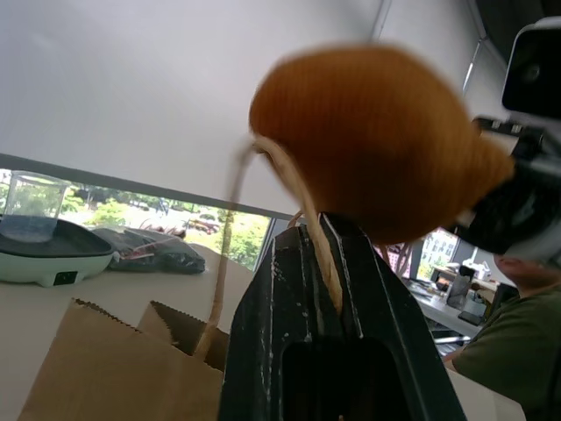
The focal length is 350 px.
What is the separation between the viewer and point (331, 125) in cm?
8.8

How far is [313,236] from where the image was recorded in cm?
7.4

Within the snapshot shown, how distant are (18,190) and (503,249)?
63.9 cm

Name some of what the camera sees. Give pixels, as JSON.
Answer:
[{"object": "handle", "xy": [218, 294]}]

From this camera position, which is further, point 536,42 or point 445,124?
point 536,42

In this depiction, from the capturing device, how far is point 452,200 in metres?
0.097

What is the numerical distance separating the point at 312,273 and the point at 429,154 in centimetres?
4.6

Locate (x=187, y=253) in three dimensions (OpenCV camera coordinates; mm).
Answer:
(-193, 92, 710)

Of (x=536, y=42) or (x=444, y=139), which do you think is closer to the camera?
(x=444, y=139)

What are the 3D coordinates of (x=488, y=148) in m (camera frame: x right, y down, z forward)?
(0.059, -0.017, 0.097)

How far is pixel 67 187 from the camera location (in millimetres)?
580

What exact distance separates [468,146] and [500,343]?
103.8cm

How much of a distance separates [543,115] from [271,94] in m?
0.153

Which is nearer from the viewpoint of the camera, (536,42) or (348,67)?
(348,67)

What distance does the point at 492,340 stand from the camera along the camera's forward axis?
91.0 centimetres

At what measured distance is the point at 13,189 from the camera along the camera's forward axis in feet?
1.762

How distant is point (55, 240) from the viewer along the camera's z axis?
0.568 metres

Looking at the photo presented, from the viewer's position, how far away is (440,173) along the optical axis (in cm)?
9.0
